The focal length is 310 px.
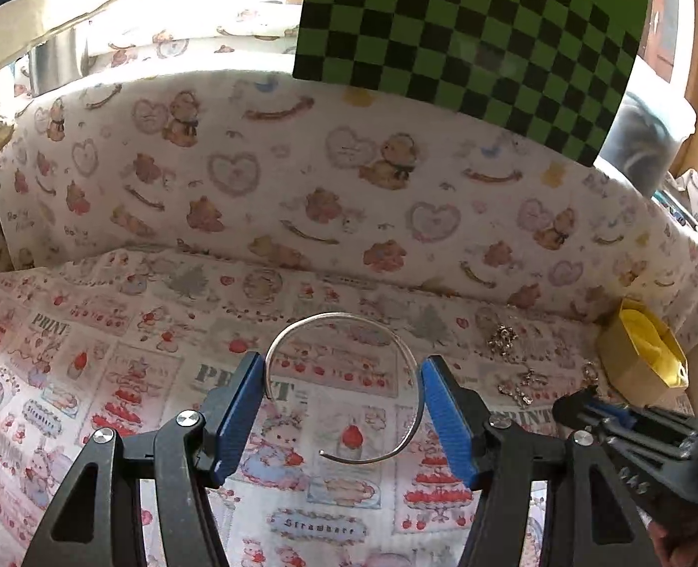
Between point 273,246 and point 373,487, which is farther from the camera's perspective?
point 273,246

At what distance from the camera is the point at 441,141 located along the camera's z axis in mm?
153

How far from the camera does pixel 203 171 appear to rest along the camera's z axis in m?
0.170

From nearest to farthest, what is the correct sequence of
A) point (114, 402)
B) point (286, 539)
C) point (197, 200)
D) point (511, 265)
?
point (286, 539)
point (114, 402)
point (197, 200)
point (511, 265)

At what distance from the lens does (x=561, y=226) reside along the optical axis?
0.181 m

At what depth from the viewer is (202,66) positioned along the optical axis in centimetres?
13.0

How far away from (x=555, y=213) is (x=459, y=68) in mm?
126

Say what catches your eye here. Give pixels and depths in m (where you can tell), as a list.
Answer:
- silver open bangle [338,316]
- green checkered box [467,30]: 0.091 m

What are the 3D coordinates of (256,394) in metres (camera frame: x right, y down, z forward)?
(-0.034, 0.041, 0.104)

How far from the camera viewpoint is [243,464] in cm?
11.9

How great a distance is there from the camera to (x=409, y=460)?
0.453 feet

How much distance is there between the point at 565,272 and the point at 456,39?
0.200 m

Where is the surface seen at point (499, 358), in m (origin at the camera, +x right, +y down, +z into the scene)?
(0.109, 0.054, 0.198)

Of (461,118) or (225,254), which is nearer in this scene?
(461,118)

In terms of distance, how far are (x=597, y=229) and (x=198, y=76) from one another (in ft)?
0.955

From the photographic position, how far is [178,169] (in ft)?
0.554

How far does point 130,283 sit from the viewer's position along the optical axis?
185 mm

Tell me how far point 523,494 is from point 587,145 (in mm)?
170
